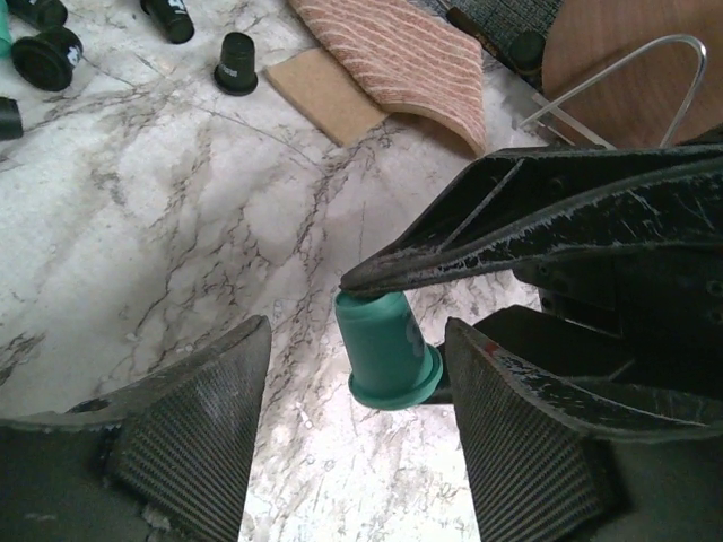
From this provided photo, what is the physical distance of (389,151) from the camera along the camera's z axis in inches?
16.23

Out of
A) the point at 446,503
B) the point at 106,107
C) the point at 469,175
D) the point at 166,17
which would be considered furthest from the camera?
the point at 166,17

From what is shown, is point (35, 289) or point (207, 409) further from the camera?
point (35, 289)

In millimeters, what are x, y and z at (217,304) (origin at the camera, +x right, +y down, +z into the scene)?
(-94, 21, 290)

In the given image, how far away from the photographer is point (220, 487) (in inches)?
3.87

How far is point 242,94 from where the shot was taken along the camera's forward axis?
0.374 m

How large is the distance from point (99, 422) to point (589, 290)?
16.4 centimetres

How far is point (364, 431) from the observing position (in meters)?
0.286

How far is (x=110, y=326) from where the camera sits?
26.1 centimetres

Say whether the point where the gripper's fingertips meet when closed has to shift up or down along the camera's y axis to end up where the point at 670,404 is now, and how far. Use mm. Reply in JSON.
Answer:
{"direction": "down", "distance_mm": 23}

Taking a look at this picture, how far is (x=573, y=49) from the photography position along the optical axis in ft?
1.524

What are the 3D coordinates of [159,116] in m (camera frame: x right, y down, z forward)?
(-0.156, -0.120, 0.339)

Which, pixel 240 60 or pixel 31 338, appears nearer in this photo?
pixel 31 338

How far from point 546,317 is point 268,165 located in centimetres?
25.2

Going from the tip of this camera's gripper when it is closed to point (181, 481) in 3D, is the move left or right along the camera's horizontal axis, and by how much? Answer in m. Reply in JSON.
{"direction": "left", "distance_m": 0.025}

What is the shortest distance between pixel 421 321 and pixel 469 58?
0.310 meters

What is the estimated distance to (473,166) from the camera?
0.571ft

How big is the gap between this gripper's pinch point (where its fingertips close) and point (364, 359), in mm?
15

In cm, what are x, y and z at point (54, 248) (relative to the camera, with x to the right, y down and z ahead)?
(-18.8, -1.5, 26.9)

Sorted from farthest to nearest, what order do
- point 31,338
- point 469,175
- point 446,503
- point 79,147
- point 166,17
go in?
1. point 166,17
2. point 79,147
3. point 446,503
4. point 31,338
5. point 469,175

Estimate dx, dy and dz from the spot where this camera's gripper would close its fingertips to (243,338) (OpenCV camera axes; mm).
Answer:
(-25, 0, -32)

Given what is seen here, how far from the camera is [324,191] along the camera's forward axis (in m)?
0.364

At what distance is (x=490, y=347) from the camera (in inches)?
4.42

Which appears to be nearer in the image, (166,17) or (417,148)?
(166,17)

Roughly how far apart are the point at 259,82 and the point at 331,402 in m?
0.284

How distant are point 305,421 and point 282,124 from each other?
0.807ft

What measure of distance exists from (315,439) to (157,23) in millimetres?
357
